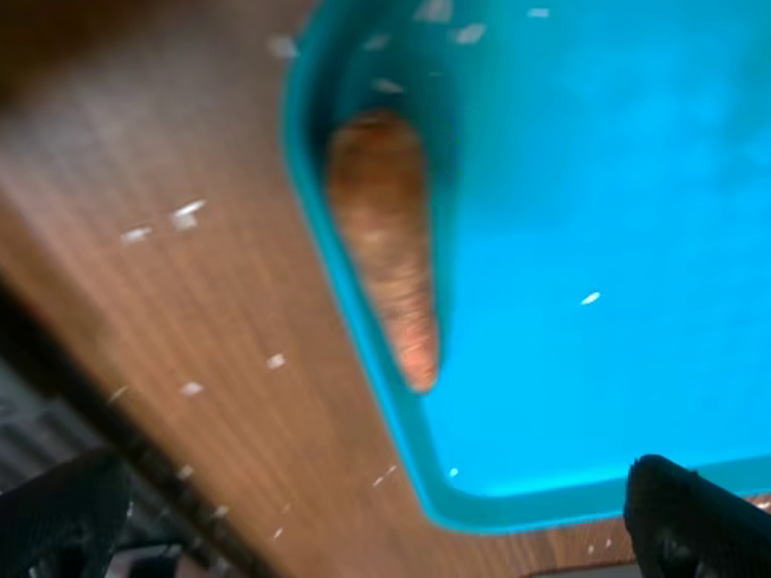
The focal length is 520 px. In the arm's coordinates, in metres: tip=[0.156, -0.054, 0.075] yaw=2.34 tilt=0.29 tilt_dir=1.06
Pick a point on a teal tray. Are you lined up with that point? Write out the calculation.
Teal tray: pixel (657, 130)
Spot straight below the gripper: (356, 263)
Gap right in the picture ~ 0.087 m
Gap up in the picture ~ 0.025 m
Picture right, in the arm's axes = (cos(yaw), sin(yaw)) = (cos(2.34), sin(2.34)) = (-0.696, 0.718)
Picture up, in the arm's axes = (-sin(yaw), cos(yaw)) = (-0.718, -0.696)
Move = gap right * picture right + gap up * picture up = 0.087 * (-0.696, 0.718) + 0.025 * (-0.718, -0.696) = (-0.079, 0.045) m
Target = tip + move = (0.156, -0.054) + (-0.079, 0.045) = (0.077, -0.009) m
Distance to move = sqrt((-0.079)**2 + 0.045**2) = 0.091 m
Lined up (within 0.02 m)? 0.091 >= 0.02, so no
